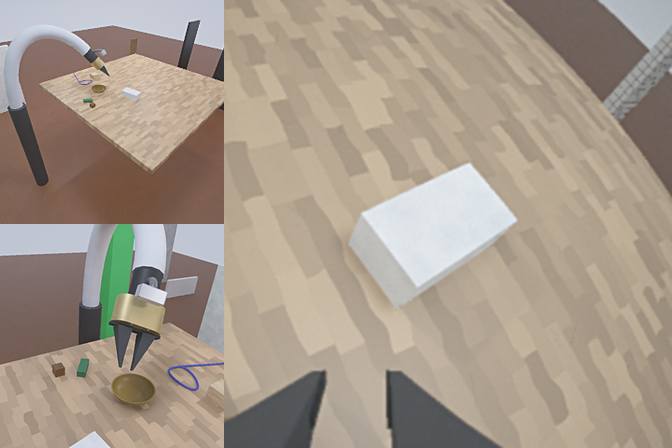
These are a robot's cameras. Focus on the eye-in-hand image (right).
Which one is more distant from the lens: pixel (258, 17) or pixel (552, 419)? Reply in plain English.
Pixel (258, 17) is further away.
Which one is more distant from the lens: pixel (352, 370) or pixel (506, 347)? Reply in plain English.
Pixel (506, 347) is further away.
Which one is more distant from the lens: pixel (245, 173) or pixel (601, 80)? Reply in plain English.
Pixel (601, 80) is further away.
